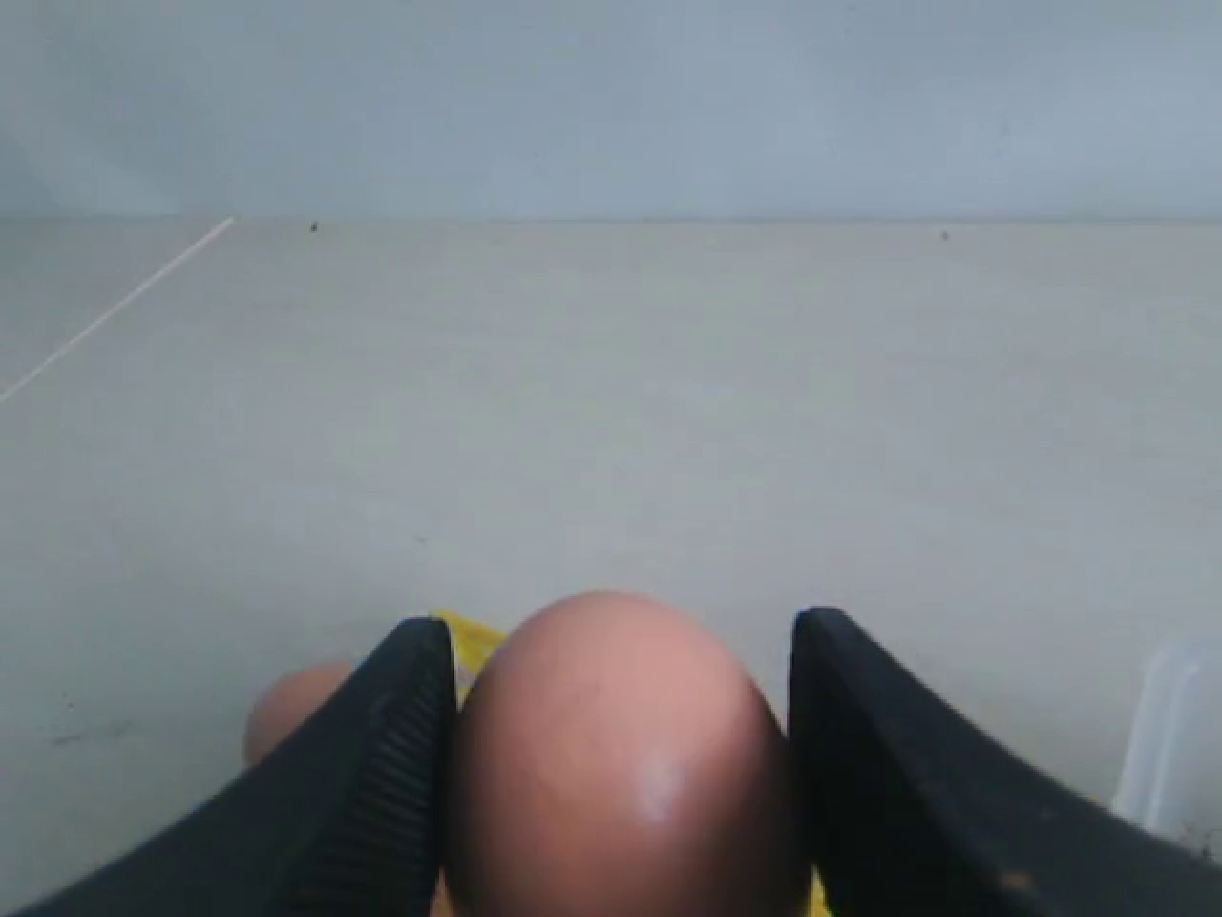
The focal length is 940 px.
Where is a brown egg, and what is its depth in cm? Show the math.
Position in the image: (621, 778)
Edge pixels: (453, 755), (787, 755)
Size in the image = 787 - 453 = 334 px
True size ≈ 3.9 cm
Depth = focal length × true size / size in the image = 940 × 3.9 / 334 = 11.0 cm
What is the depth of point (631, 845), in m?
0.099
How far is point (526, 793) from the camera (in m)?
0.102
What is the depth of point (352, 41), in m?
0.526
